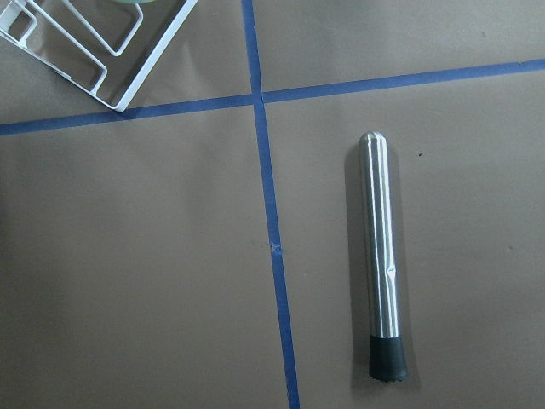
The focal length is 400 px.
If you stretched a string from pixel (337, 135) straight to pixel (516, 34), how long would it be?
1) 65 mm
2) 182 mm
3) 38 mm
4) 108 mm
2)
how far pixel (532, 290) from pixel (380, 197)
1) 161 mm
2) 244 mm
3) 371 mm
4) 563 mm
1)
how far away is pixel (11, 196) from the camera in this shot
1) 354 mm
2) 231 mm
1)
